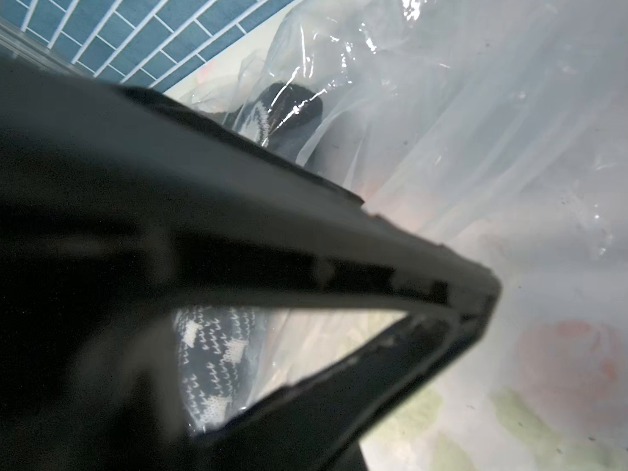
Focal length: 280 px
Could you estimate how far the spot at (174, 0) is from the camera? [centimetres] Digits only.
46.1

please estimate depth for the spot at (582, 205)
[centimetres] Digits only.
15.0

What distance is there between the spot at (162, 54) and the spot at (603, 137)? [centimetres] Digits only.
67.5

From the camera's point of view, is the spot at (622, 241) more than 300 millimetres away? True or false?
False

